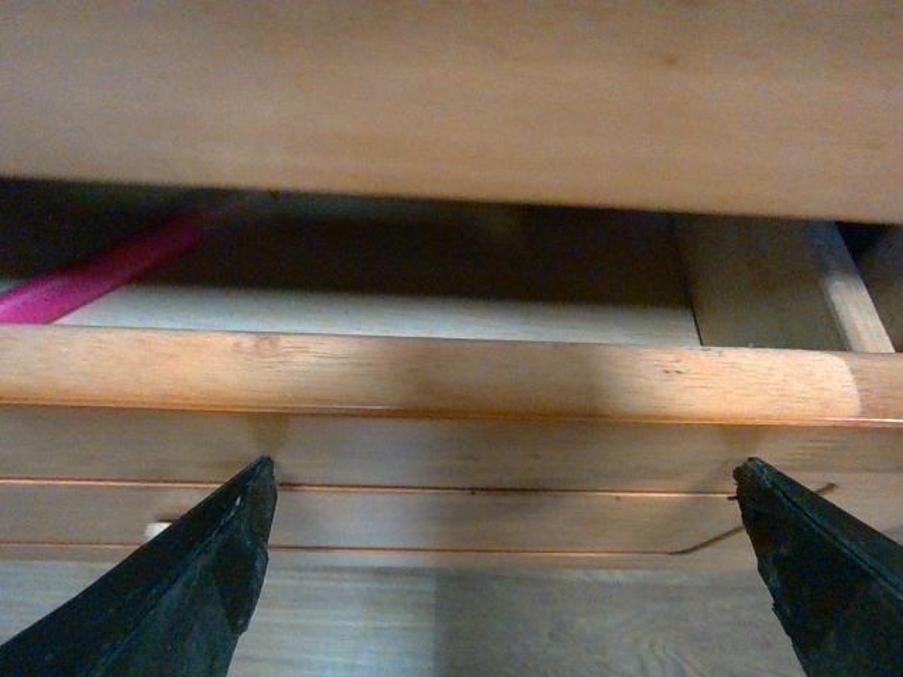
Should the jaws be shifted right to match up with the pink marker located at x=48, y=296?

No

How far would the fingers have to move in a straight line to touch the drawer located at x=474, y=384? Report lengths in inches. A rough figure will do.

1 in

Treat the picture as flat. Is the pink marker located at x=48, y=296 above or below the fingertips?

Above

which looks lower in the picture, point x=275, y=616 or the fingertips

Point x=275, y=616

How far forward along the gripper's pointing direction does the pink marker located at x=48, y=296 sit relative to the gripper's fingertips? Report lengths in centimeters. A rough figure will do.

10 cm

